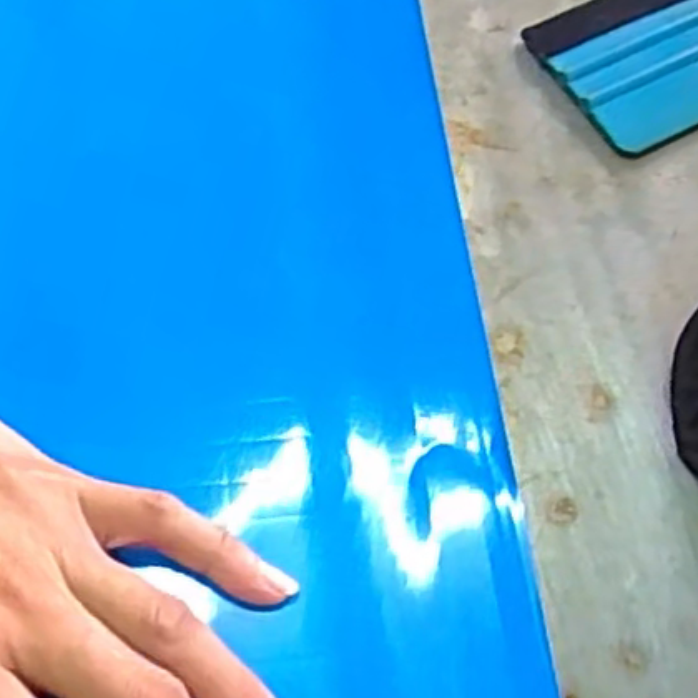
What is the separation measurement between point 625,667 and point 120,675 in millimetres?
145

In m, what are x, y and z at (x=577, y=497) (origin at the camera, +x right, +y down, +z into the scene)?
(0.073, 0.047, 0.325)

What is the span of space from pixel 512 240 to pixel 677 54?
0.11 meters

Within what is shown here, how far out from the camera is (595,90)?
389mm

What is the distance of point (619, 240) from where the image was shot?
0.37 meters

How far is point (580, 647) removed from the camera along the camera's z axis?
30.7cm

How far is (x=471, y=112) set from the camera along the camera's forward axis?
1.286 ft

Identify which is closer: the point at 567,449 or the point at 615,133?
the point at 567,449

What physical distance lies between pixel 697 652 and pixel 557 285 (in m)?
0.13

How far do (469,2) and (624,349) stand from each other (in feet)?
0.55

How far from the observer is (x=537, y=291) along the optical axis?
356 mm

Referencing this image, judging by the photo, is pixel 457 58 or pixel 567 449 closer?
pixel 567 449

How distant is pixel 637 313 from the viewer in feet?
1.16

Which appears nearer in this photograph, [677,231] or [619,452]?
[619,452]

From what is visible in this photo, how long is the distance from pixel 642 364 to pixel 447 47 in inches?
6.04

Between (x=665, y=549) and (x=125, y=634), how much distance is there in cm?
16.5

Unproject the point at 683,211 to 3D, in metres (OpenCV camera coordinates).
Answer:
(0.124, -0.051, 0.373)

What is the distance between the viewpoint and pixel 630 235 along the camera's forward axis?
369mm

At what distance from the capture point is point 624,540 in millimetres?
319

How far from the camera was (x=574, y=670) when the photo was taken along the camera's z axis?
1.001 ft

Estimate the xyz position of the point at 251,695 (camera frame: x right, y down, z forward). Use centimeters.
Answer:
(-2.7, 9.5, 28.5)
